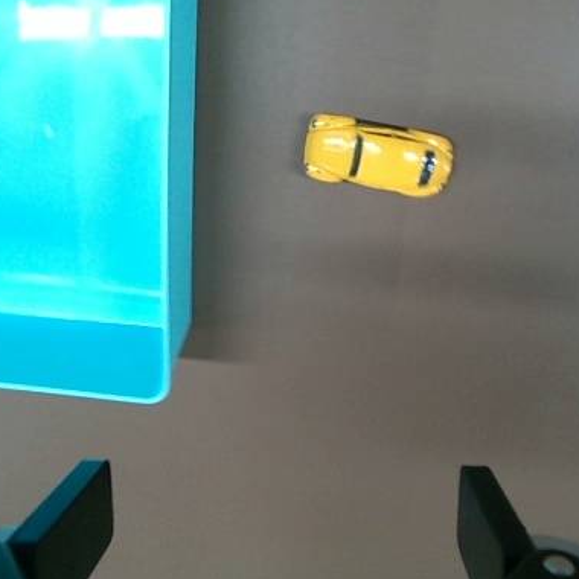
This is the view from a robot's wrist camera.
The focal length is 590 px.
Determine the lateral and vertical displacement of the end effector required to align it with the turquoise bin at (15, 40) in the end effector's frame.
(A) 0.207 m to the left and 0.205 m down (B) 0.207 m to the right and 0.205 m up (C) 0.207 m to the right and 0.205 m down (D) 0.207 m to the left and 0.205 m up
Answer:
D
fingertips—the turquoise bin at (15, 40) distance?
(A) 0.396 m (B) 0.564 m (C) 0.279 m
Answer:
A
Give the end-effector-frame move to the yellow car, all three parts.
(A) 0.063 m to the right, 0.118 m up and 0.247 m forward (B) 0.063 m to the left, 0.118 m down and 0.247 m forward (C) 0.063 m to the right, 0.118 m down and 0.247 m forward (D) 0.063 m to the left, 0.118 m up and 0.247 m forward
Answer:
A
